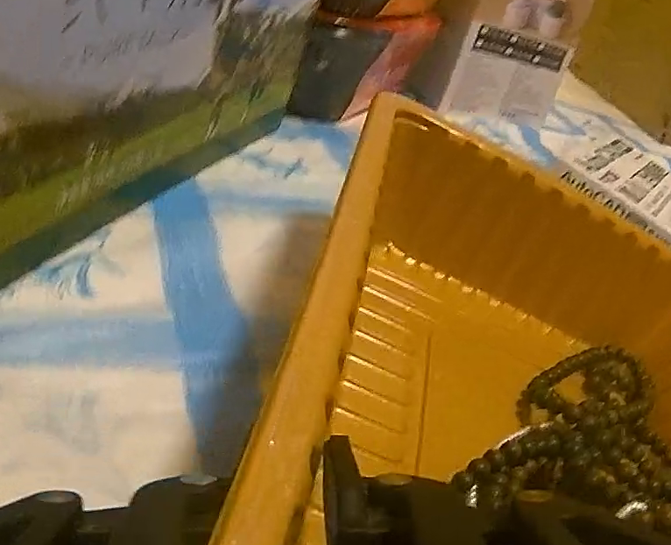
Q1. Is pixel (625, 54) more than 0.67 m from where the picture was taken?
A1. Yes

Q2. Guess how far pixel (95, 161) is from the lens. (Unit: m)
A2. It's 0.264 m away.

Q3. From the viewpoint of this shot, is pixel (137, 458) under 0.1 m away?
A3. No

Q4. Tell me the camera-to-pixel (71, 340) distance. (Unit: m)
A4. That's 0.234 m.

